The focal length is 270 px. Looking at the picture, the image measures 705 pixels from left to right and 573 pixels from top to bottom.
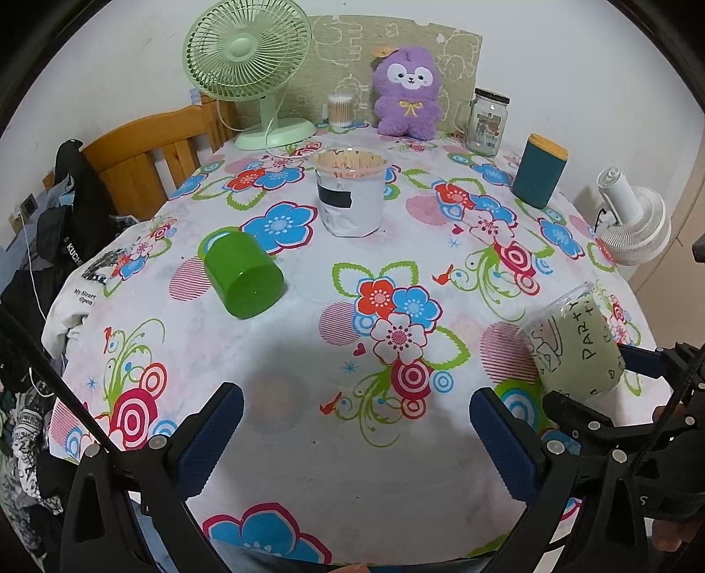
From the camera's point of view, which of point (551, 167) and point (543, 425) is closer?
point (543, 425)

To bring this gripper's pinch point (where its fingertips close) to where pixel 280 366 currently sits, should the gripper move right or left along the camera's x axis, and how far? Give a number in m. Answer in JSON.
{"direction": "left", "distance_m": 0.052}

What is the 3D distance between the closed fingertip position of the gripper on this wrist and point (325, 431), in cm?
5.2

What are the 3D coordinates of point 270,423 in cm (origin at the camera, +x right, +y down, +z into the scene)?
(-5.4, 7.4, 15.5)

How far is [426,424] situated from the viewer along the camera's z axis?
6.19 inches

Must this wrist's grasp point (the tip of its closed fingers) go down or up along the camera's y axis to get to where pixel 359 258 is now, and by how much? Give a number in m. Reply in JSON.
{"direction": "up", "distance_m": 0.078}

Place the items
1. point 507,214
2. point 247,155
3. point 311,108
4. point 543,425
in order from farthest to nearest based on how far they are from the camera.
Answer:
1. point 311,108
2. point 247,155
3. point 507,214
4. point 543,425

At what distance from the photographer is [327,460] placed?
5.63 inches

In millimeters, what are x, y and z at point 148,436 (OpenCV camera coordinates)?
(-150, 94, 137)

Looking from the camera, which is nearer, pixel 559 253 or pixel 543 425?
pixel 543 425

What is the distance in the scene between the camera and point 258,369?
178 millimetres

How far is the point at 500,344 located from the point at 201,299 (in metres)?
0.256

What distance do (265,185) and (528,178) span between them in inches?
15.09

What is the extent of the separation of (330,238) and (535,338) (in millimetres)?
203

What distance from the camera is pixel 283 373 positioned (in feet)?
0.580

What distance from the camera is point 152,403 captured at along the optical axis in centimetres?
15.4

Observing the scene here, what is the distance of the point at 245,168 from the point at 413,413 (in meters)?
0.422

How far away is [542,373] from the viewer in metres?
0.155

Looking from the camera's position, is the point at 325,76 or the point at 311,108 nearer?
the point at 325,76

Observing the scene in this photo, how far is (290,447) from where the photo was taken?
0.147 meters

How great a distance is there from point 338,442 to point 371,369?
0.055m

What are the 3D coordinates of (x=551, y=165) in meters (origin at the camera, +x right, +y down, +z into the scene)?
(0.281, -0.203, 0.271)

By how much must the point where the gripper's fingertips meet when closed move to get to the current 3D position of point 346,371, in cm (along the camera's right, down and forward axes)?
(-0.6, 0.9, 4.9)

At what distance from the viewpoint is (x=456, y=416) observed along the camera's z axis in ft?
0.524

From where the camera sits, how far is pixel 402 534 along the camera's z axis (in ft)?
0.374

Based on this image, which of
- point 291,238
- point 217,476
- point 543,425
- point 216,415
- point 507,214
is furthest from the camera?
point 507,214
